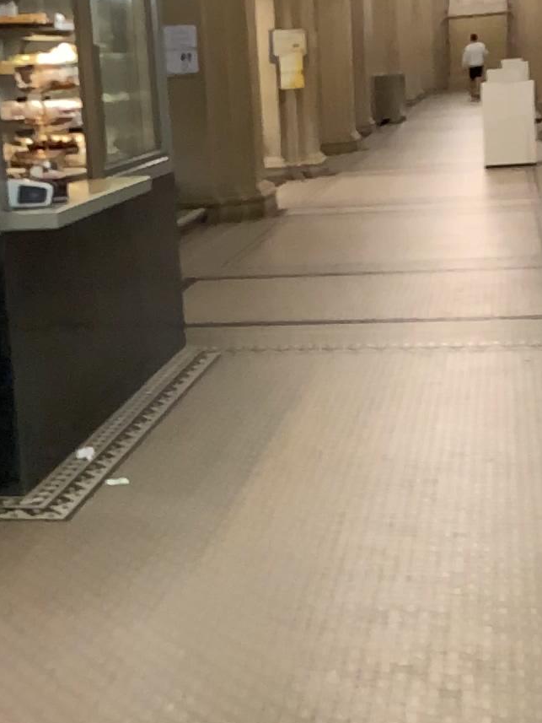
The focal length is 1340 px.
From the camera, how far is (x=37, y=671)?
330 cm

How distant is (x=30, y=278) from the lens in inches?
185

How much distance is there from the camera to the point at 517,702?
3022mm

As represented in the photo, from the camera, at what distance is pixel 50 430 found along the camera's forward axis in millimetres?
4883

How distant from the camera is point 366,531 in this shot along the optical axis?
162 inches

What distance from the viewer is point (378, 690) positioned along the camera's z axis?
3121mm
